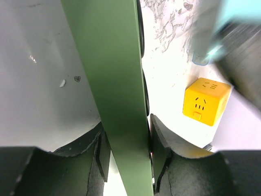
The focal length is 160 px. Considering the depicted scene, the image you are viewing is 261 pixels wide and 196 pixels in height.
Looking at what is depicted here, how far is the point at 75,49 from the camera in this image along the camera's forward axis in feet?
0.359

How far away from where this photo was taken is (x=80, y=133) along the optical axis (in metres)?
0.136

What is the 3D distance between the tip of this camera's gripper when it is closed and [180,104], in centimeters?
16.4

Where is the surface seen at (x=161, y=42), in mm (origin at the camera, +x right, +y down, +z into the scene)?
(33, -65, 183)

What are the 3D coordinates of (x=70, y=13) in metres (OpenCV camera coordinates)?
(-0.027, -0.037, 0.069)

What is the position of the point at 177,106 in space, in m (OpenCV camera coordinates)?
(0.079, 0.014, 0.281)

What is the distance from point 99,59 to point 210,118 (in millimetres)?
248

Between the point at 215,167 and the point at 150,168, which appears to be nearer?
the point at 215,167

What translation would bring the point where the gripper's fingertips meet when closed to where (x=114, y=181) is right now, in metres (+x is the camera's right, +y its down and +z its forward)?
(-0.022, 0.088, 0.056)

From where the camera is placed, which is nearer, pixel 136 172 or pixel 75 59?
pixel 75 59

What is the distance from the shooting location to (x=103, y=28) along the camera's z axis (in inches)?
2.89

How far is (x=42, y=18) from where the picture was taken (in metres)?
0.089

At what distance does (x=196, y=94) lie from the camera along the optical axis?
0.889 feet

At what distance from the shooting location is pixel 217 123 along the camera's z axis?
71.0 cm

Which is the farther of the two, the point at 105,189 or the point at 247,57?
the point at 105,189

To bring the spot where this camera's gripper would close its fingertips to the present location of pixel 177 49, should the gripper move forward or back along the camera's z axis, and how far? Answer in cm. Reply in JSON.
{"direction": "forward", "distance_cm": 6.8}

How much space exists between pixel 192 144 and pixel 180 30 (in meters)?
0.169

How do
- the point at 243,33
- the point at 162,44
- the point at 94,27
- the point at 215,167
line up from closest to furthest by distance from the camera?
the point at 215,167
the point at 94,27
the point at 243,33
the point at 162,44

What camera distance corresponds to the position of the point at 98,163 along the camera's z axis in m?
0.086

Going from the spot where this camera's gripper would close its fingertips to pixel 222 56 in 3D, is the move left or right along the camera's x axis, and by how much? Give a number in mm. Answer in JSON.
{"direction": "right", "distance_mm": 64}

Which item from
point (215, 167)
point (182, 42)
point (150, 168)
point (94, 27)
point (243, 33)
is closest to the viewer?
point (215, 167)

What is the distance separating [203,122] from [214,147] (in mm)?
628

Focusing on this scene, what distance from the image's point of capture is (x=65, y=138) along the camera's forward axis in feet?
0.417

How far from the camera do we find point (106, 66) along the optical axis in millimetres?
84

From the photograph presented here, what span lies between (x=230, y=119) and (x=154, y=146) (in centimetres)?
78.9
